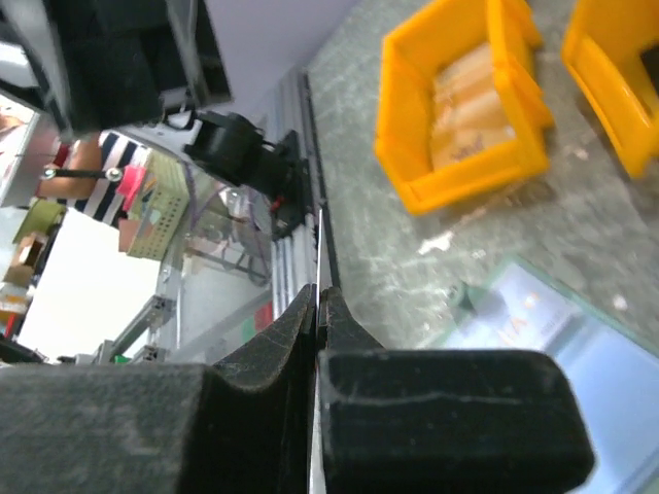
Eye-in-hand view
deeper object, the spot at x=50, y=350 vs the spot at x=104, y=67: the spot at x=50, y=350
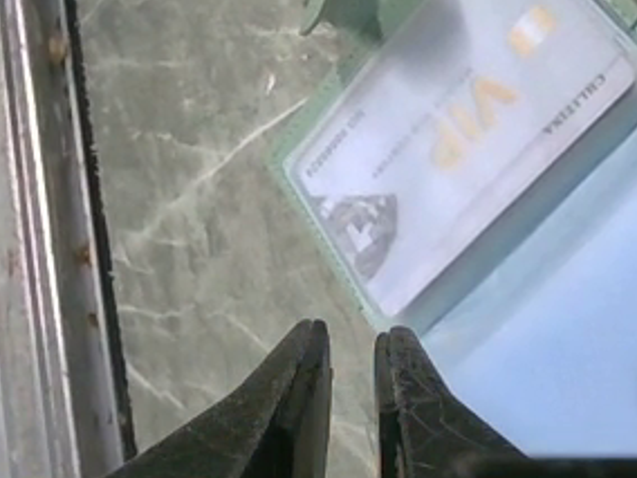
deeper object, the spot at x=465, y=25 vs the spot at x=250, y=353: the spot at x=250, y=353
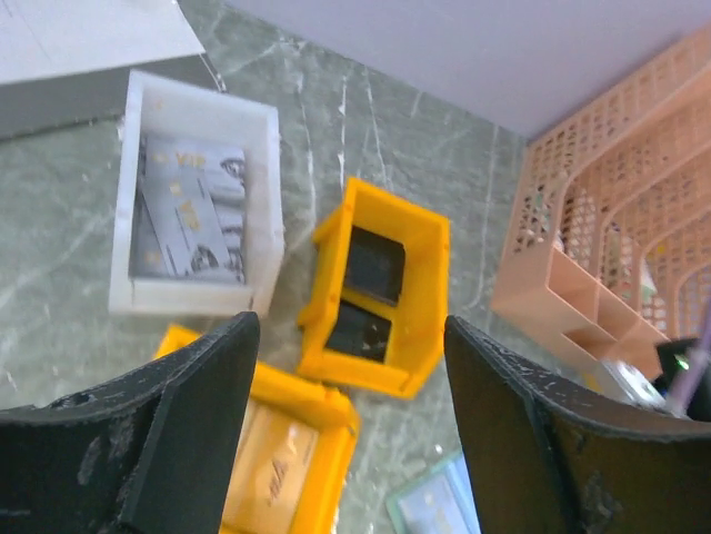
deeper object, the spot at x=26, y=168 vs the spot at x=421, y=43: the spot at x=421, y=43
